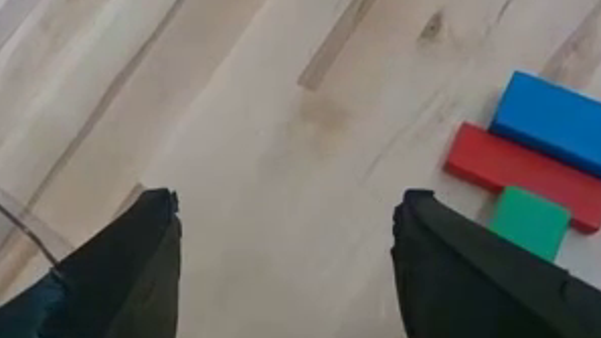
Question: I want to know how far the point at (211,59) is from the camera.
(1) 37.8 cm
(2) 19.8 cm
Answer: 1

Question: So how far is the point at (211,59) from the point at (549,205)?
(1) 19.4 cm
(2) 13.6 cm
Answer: 1

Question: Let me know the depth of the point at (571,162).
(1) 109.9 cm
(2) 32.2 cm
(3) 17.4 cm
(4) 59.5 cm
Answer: 2

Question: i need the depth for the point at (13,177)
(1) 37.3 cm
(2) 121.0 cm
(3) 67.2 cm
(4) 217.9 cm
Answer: 1

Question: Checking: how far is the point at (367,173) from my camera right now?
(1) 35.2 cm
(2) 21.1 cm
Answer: 1

